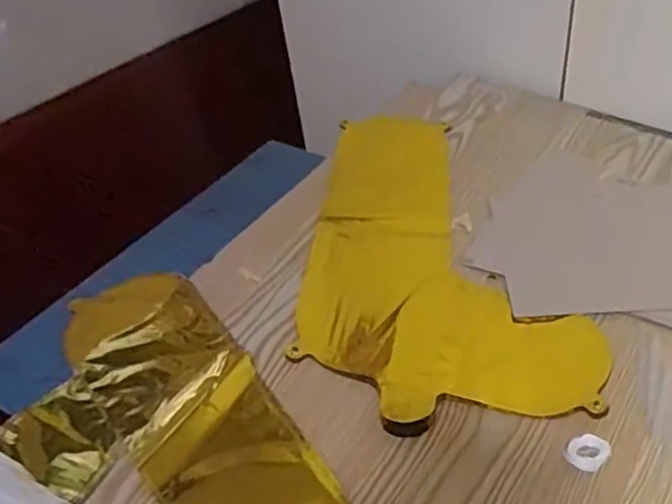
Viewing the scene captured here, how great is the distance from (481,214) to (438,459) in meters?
0.27

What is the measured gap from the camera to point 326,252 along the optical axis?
2.021 ft

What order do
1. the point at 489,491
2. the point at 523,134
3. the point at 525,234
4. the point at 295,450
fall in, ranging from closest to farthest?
the point at 489,491
the point at 295,450
the point at 525,234
the point at 523,134

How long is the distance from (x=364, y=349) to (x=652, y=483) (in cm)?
23.3

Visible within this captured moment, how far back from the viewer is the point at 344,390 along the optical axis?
501 millimetres

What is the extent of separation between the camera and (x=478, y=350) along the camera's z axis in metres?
0.50

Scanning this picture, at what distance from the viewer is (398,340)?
0.52 metres

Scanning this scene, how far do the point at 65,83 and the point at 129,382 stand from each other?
0.64 m

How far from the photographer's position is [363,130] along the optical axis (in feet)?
2.51

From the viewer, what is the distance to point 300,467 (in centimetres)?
45.4

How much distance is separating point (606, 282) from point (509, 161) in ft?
0.64

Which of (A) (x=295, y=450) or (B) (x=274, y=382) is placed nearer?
(A) (x=295, y=450)

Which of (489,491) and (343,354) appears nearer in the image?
(489,491)

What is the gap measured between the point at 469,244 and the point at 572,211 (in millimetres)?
115

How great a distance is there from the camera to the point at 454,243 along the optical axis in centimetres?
60.5

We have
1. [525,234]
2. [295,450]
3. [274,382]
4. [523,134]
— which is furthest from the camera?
[523,134]

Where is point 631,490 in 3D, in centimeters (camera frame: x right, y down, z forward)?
(19.5, 15.8, 40.4)

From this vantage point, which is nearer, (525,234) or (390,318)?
(390,318)

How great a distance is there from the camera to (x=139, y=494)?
0.46m

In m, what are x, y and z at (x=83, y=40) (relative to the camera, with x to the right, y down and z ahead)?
(-0.347, -0.294, 1.033)

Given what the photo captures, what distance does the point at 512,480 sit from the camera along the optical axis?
42.4 cm

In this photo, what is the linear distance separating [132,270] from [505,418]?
0.39 m

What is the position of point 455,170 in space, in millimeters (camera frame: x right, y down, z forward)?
(129, -84, 693)
